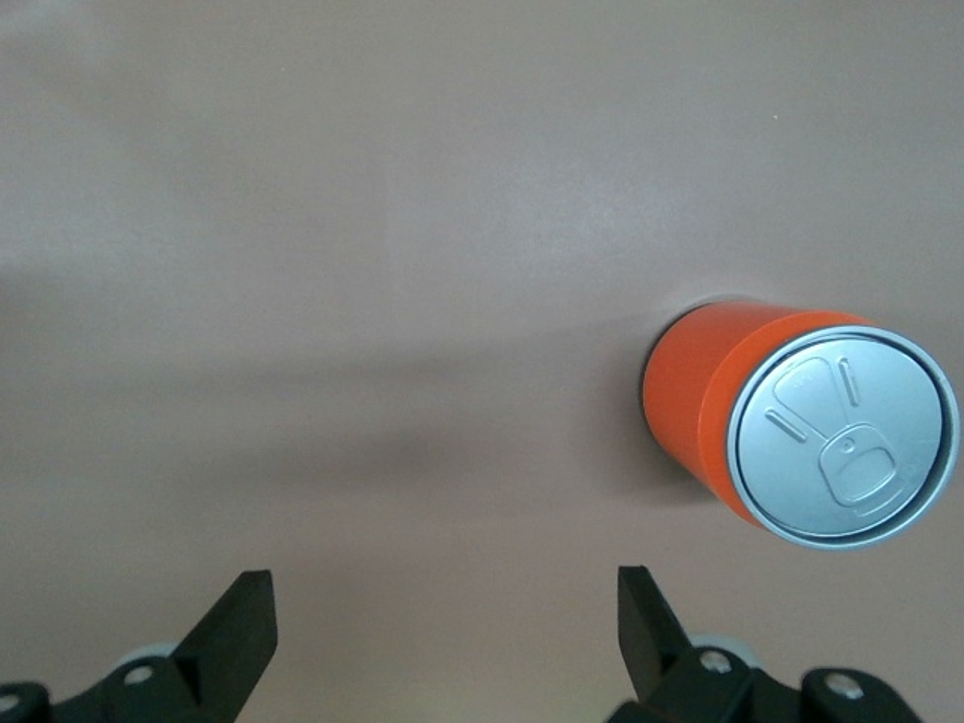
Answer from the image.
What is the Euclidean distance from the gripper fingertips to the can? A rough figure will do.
approximately 350 millimeters

